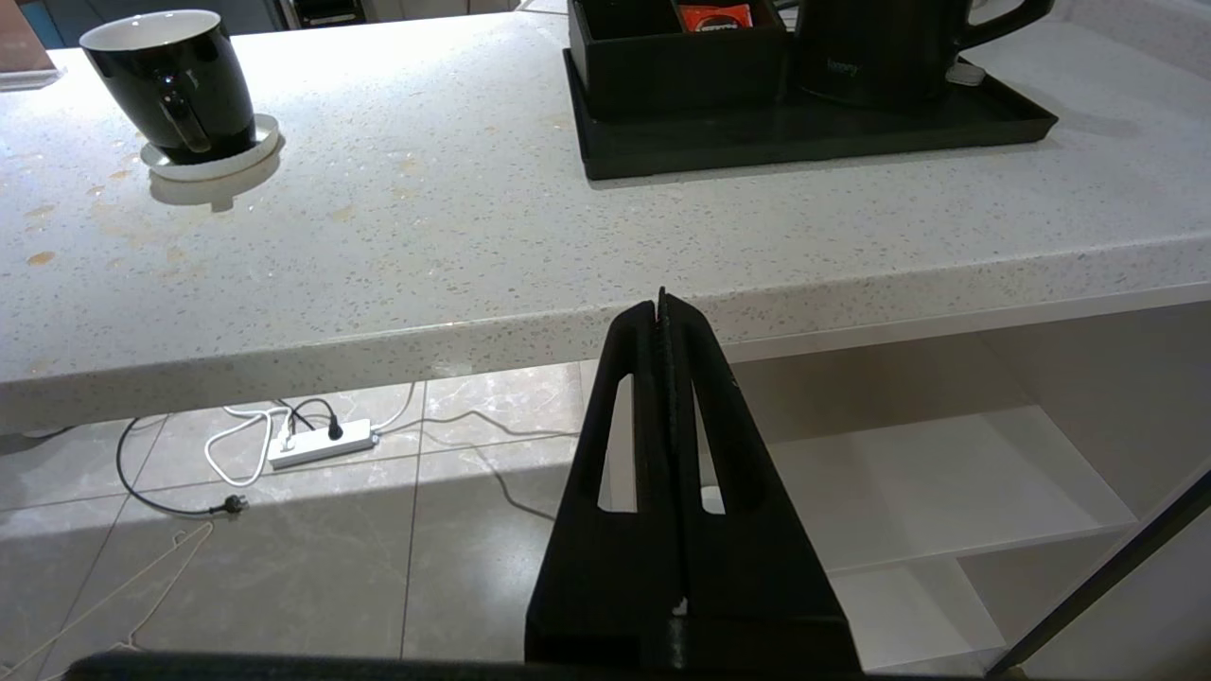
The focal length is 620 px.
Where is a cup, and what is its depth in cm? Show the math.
Pixel: (175, 86)
Edges: (121, 108), (238, 63)
Apparent size = √((238 − 121)² + (108 − 63)²) = 125 px
Physical size ≈ 8.5 cm
Distance from the camera = focal length × physical size / apparent size = 620 × 8.5 / 125 = 42.2 cm
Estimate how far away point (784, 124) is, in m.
0.471
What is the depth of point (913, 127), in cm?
45.5
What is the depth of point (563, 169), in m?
0.444
